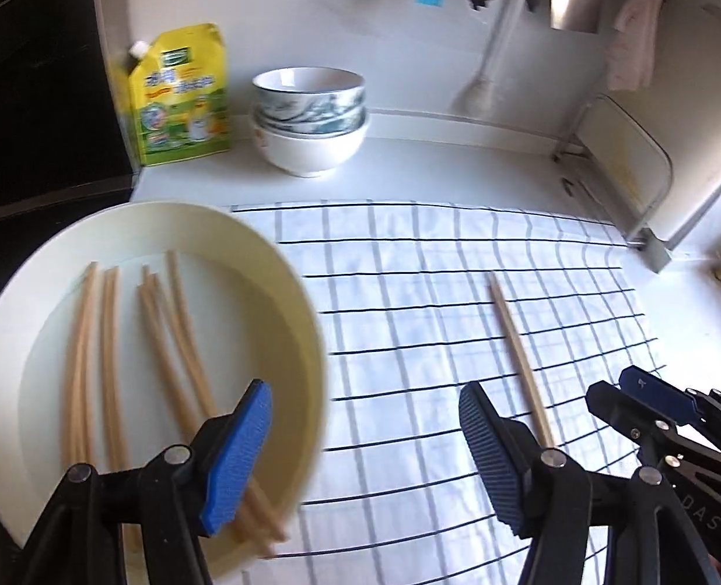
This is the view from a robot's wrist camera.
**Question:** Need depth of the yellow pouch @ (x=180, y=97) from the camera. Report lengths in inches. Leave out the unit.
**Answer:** 13.9

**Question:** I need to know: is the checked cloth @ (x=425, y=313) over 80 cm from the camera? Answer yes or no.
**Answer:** No

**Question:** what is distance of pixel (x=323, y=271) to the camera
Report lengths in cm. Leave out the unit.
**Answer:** 33.2

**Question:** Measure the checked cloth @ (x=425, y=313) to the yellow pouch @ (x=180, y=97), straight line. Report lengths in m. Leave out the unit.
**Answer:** 0.385

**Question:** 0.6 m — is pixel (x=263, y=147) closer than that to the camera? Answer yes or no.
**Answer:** Yes

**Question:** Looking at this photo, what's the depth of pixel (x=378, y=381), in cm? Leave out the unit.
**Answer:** 28.0

